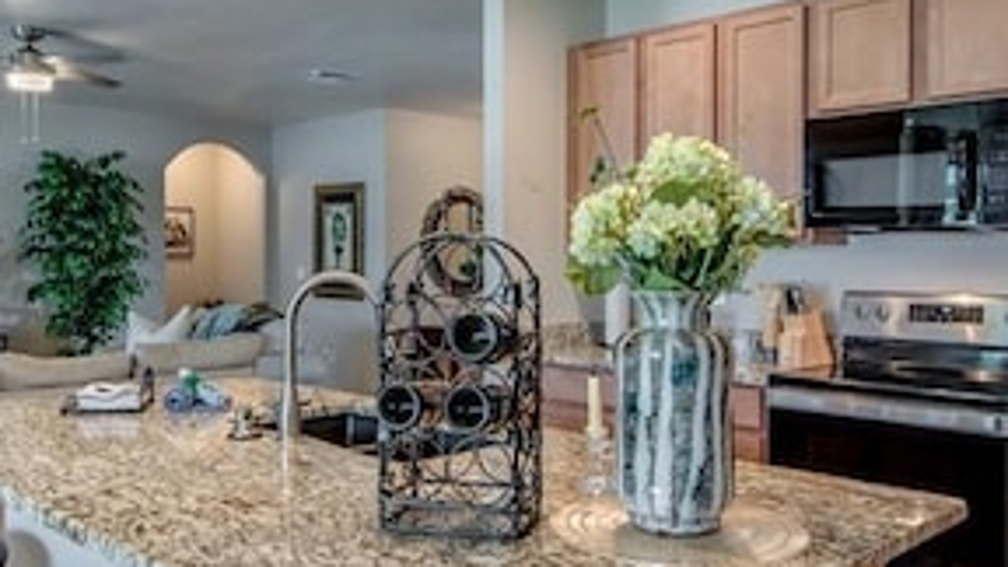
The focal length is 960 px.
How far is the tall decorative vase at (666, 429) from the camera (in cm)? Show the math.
Edge pixels: (672, 291), (675, 537)
True size ≈ 37.3 cm
Size in the image = √((675 − 672)² + (537 − 291)²) = 246 px
Depth = focal length × true size ÷ size in the image = 960 × 37.3 ÷ 246 = 145.6 cm
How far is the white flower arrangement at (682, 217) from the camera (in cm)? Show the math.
Edge pixels: (568, 224), (796, 224)
True size ≈ 34.8 cm
Size in the image = 796 − 568 = 228 px
Depth = focal length × true size ÷ size in the image = 960 × 34.8 ÷ 228 = 146.5 cm
